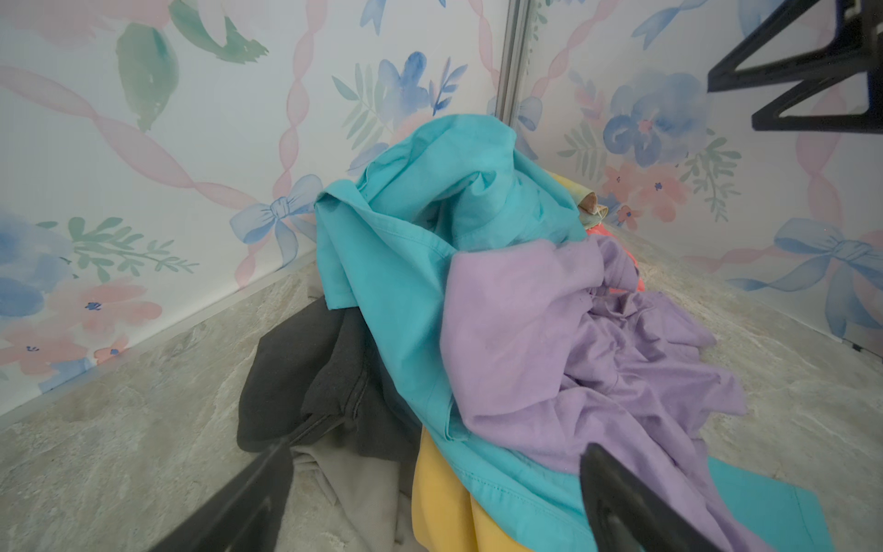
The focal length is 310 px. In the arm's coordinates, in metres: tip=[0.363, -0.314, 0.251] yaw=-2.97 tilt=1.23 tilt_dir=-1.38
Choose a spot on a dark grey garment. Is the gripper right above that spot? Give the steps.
Dark grey garment: at (310, 362)
Going straight down, the gripper lands at: (439, 541)
Gap right in the image ≈ -0.134 m
Gap up in the image ≈ 0.143 m
Image right, in the arm's axes = (cos(yaw), sin(yaw)) = (cos(-2.97), sin(-2.97)) = (-0.985, -0.171)
Image up, in the arm's axes = (-sin(yaw), cos(yaw)) = (0.171, -0.985)
Move = gap right × image right + gap up × image up = -0.134 × (-0.985, -0.171) + 0.143 × (0.171, -0.985) = (0.156, -0.118) m
Goal = tip + move = (0.363, -0.314) + (0.156, -0.118) = (0.519, -0.432) m
Distance to move = √(0.156² + (-0.118)²) = 0.196 m
Lined up (within 0.02 m)? 0.196 ≥ 0.02, so no
